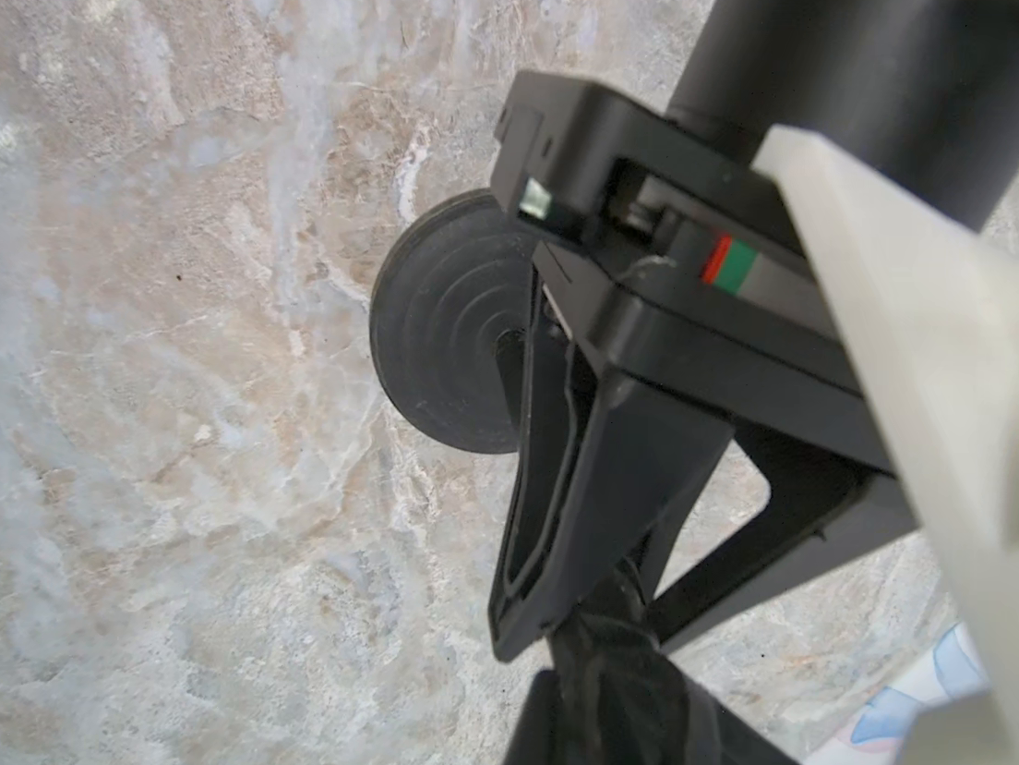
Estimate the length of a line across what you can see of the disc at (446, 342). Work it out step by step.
Physical size ≈ 10.4 cm
Opposite edges: (438, 440), (460, 194)
Size in pixels = √((460 - 438)² + (440 - 194)²) = 247 px
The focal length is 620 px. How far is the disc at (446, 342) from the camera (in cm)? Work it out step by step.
Depth = focal length · physical size / size in pixels = 620 · 10.4 / 247 = 26.1 cm
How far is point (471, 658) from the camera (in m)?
0.370
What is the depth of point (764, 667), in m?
0.463
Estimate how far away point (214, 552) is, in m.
0.292
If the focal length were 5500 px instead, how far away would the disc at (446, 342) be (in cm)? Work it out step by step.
Depth = focal length · physical size / size in pixels = 5500 · 10.4 / 247 = 231.6 cm
